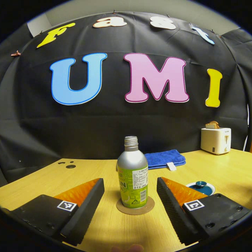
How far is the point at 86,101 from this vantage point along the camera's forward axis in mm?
480

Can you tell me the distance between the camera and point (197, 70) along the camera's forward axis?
49.8 centimetres

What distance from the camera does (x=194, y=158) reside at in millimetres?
486

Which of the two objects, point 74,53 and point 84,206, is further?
point 74,53

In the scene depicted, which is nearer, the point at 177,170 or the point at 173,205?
the point at 173,205

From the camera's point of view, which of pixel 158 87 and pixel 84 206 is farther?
pixel 158 87

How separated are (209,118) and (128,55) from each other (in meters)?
0.630

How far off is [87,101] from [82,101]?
2.7cm

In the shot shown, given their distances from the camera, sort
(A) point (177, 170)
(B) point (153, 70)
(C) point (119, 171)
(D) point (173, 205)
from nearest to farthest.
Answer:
(D) point (173, 205)
(C) point (119, 171)
(A) point (177, 170)
(B) point (153, 70)

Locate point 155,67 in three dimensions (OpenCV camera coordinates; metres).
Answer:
(0.143, -0.329, 0.473)

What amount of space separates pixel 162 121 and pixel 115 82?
31.4 cm

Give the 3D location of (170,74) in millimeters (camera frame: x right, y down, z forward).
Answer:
(223, -304, 485)

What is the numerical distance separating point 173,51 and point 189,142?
0.621m

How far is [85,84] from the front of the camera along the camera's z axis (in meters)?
0.461

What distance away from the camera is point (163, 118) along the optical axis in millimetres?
538

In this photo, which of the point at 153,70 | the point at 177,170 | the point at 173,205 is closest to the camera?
the point at 173,205

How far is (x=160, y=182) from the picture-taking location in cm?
12.4

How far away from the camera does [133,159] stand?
7.46 inches

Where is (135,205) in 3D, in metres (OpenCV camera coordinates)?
(0.018, 0.199, 0.187)

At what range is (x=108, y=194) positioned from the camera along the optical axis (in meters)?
0.269

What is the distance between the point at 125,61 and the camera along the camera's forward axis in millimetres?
464

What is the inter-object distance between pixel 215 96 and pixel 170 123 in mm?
393

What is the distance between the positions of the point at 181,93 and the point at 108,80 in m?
0.373
